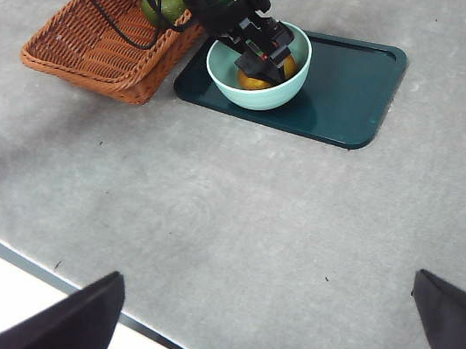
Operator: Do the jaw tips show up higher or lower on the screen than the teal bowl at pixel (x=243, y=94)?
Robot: In the image, the jaw tips appear lower than the teal bowl at pixel (x=243, y=94).
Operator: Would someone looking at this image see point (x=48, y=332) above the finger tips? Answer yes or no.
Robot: No.
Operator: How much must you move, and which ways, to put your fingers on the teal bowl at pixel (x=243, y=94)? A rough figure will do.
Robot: The fingertips need to go 3 centimeters left, 1 centimeter up and 33 centimeters forward.
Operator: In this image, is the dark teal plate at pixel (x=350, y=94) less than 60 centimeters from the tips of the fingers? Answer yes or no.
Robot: yes
